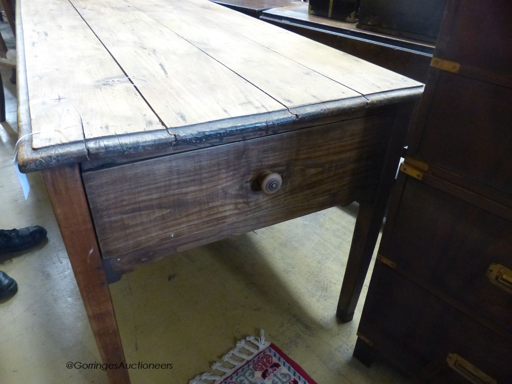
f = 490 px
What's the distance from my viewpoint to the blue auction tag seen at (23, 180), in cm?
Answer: The blue auction tag seen at (23, 180) appears at a camera distance of 87.4cm.
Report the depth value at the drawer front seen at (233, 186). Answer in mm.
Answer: The drawer front seen at (233, 186) has a depth from the camera of 967mm.
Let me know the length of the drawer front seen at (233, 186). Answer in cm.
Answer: The maximum extent of the drawer front seen at (233, 186) is roughly 59.4cm.
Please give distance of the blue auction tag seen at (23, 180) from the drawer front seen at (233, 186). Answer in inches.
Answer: In the real scene, the blue auction tag seen at (23, 180) and the drawer front seen at (233, 186) are separated by 15.2in, point to point.
